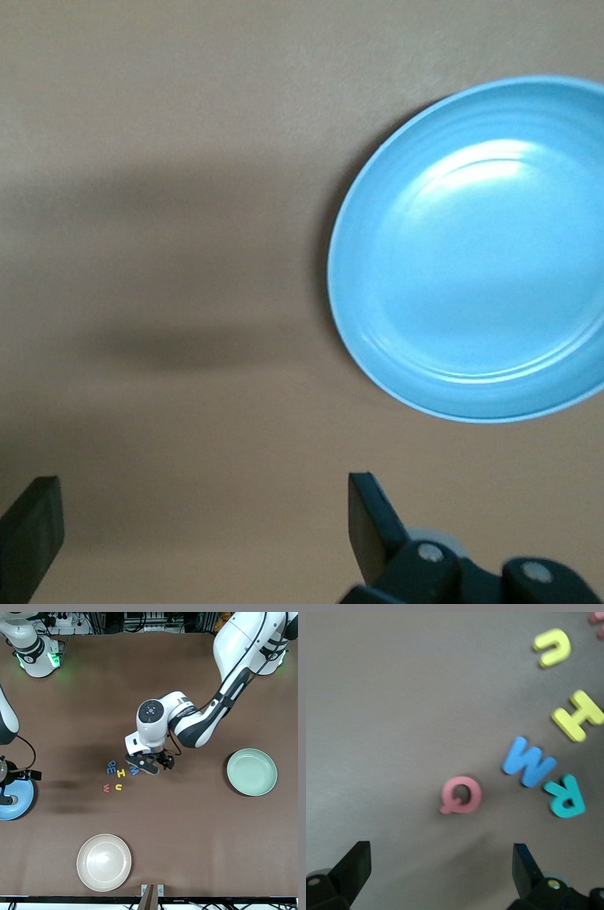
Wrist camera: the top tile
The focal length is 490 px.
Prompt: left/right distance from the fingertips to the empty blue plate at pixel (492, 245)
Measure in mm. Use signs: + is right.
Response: 164

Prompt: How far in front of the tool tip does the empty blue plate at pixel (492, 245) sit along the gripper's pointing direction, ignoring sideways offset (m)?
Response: 0.133

